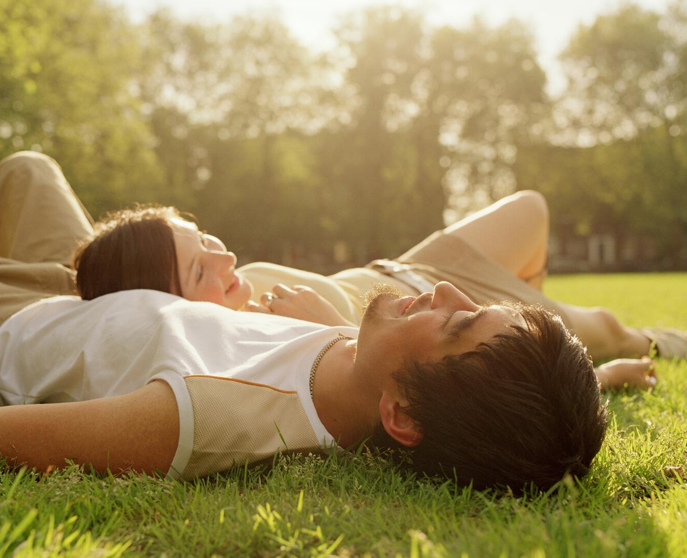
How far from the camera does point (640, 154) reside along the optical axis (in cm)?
4376

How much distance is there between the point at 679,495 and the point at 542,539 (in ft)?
2.47

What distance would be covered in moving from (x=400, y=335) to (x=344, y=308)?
179 centimetres

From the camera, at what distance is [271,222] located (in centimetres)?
4201

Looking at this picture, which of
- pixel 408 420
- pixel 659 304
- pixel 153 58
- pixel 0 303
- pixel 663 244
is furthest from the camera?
pixel 663 244

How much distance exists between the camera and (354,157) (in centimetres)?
4054

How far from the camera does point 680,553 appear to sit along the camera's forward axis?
171cm

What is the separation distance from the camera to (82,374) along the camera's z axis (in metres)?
2.94

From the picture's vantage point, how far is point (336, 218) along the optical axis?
139ft

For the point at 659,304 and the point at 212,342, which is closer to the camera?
the point at 212,342

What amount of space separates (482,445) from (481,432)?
0.16 feet

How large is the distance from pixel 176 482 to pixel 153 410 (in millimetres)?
265

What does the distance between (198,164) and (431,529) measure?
41.5 metres

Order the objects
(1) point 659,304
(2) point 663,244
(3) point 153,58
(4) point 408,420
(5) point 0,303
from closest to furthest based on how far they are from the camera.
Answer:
(4) point 408,420 → (5) point 0,303 → (1) point 659,304 → (3) point 153,58 → (2) point 663,244

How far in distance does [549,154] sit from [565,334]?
4476 cm

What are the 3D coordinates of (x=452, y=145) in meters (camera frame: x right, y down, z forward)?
(6.87, -8.38, 41.92)

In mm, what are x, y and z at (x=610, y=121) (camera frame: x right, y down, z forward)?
(17958, -10619, 45144)

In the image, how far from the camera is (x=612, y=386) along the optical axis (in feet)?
13.6

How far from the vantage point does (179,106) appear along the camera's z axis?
41539 millimetres

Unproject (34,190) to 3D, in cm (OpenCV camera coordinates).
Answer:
(-226, -64, 483)

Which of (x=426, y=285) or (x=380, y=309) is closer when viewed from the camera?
(x=380, y=309)

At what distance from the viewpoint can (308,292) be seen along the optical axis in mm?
3815

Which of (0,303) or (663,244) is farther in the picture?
(663,244)
